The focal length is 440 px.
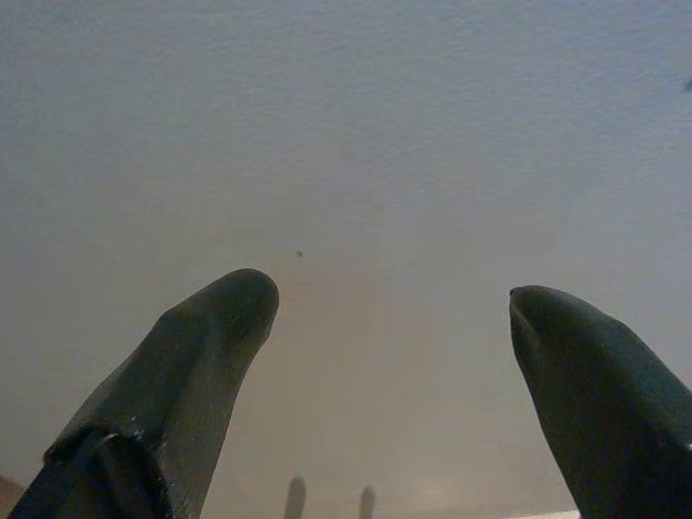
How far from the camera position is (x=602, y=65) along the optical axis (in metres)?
0.168

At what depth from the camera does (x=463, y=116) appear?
18.1cm

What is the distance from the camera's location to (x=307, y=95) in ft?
0.567

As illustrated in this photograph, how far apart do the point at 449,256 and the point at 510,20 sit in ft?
0.372

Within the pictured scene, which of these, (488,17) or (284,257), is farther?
(284,257)

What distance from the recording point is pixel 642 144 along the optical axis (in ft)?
0.628

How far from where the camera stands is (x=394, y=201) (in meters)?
0.208

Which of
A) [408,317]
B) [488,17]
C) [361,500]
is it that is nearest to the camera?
[488,17]

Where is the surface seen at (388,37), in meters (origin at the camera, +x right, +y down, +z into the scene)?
(0.014, -0.081, 0.160)

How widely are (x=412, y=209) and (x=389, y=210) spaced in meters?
0.011

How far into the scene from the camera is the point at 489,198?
20.9cm

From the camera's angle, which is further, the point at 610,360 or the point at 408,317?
the point at 408,317

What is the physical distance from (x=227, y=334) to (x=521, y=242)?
186 millimetres

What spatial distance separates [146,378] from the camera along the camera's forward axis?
62 mm

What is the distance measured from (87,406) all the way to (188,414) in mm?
13

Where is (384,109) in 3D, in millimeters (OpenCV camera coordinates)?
(14, -60, 178)

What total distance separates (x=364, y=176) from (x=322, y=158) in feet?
0.068

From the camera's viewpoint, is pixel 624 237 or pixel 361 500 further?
pixel 361 500

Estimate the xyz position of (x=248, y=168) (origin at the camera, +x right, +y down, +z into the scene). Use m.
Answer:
(-0.044, -0.039, 0.191)

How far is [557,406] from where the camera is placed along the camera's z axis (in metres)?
0.081

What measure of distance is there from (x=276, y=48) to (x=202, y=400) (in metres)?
0.135

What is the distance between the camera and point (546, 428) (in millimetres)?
87

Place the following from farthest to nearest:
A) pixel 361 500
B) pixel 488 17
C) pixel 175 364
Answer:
pixel 361 500 → pixel 488 17 → pixel 175 364
